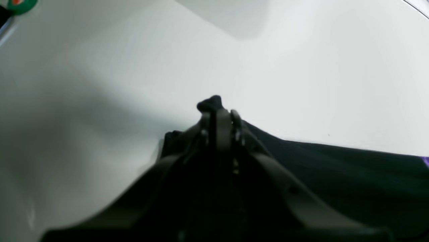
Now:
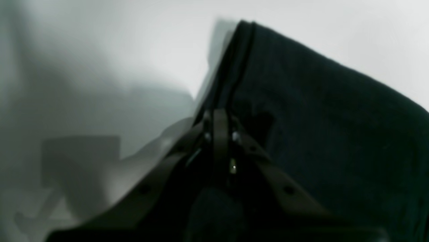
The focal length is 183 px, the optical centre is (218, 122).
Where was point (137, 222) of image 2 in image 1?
on the gripper
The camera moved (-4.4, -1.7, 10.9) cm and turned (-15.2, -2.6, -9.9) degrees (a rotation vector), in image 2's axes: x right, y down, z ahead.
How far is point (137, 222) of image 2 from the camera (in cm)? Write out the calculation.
Same point in image 1: it moves with the camera, so can't triangulate
Estimated depth ≈ 5.0 cm
